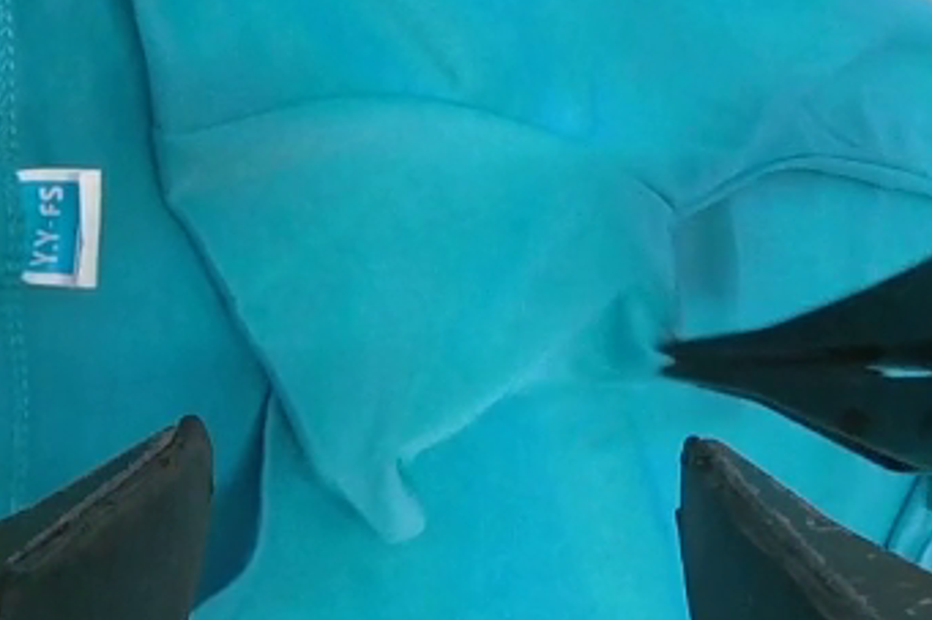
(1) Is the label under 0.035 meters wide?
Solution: Yes
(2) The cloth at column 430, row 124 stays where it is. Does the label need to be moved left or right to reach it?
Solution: Right
